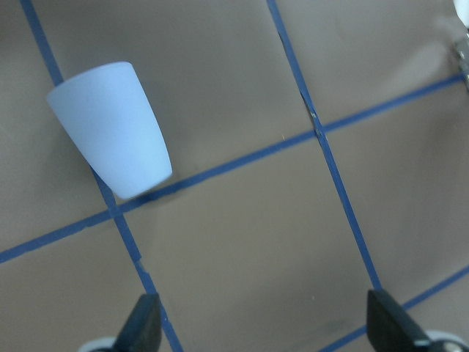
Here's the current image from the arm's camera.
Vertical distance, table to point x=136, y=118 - 3 inches
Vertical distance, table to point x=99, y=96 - 3 inches
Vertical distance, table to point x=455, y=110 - 0 inches
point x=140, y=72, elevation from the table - 0 inches
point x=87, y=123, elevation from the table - 3 inches
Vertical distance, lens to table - 14 inches
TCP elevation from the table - 8 inches
